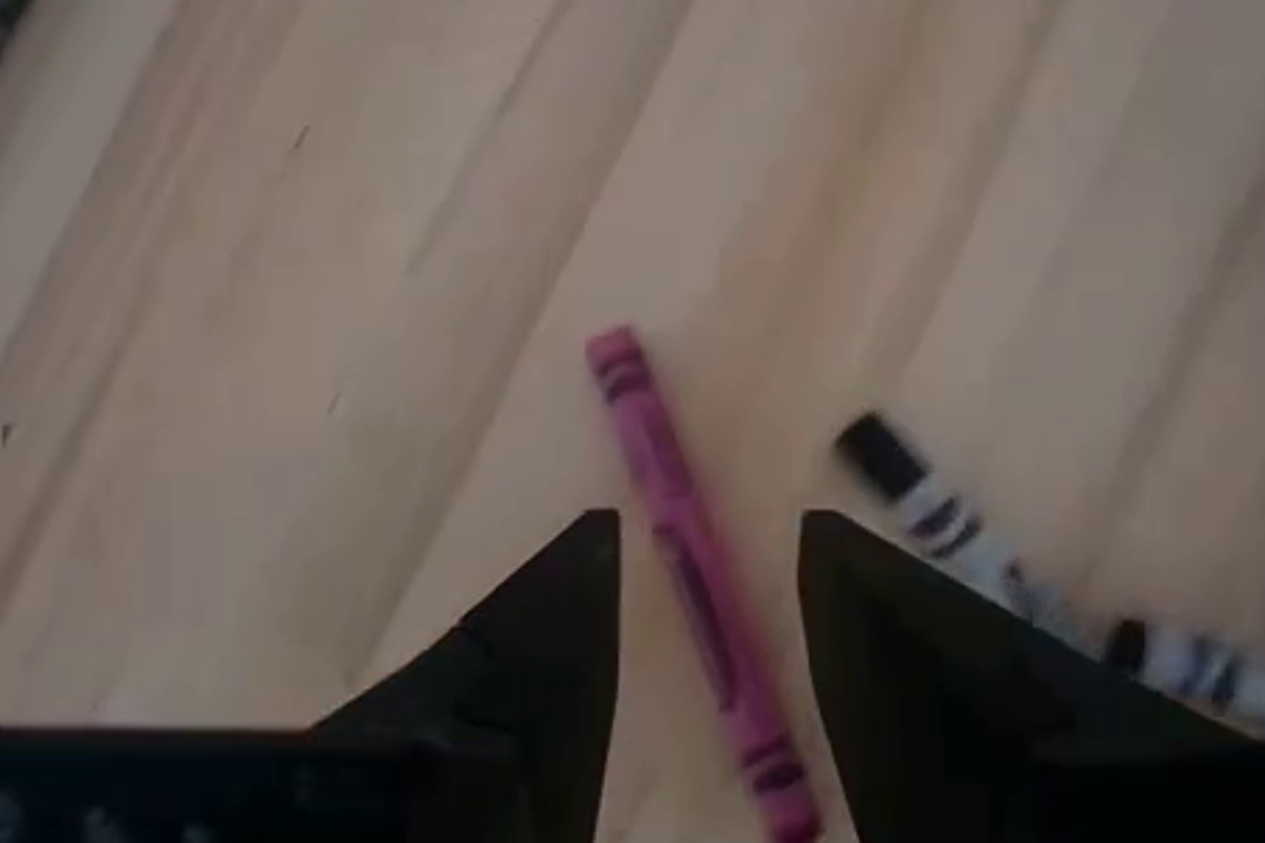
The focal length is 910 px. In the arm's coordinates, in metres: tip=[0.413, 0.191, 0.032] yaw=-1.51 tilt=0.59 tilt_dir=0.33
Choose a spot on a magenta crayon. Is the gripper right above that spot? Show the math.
Magenta crayon: at (701, 564)
Where the gripper would land: (735, 566)
Error right in the picture ~ -0.005 m
Error up in the picture ~ 0.000 m
Picture right, in the arm's axes = (cos(yaw), sin(yaw)) = (cos(-1.51), sin(-1.51)) = (0.061, -0.998)
Picture up, in the arm's axes = (-sin(yaw), cos(yaw)) = (0.998, 0.061)
Move = error right * picture right + error up * picture up = -0.005 * (0.061, -0.998) + 0.000 * (0.998, 0.061) = (0.000, 0.005) m
Goal = tip + move = (0.413, 0.191) + (0.000, 0.005) = (0.413, 0.196) m
Length of the move = sqrt(0.000**2 + 0.005**2) = 0.005 m
Lined up (within 0.02 m)? 0.005 < 0.02, so yes
